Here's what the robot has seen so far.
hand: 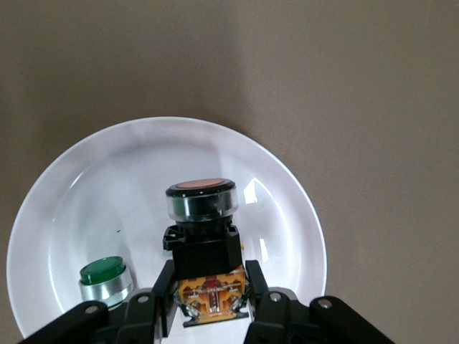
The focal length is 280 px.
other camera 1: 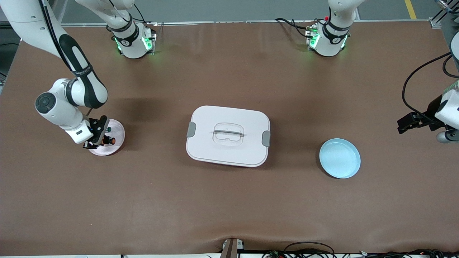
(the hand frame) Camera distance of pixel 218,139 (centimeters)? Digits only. 16
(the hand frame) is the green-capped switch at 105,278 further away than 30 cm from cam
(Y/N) N.
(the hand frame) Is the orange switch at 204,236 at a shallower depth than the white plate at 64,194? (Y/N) Y.
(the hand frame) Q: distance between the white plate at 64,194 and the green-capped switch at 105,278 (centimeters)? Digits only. 6
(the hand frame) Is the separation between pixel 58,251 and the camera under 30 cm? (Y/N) Y.
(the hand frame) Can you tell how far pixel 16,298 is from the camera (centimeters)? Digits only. 16
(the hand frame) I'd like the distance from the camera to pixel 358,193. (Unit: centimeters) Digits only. 18
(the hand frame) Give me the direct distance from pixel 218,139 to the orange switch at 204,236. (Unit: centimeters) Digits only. 6
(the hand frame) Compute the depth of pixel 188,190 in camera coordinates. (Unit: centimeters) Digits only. 13
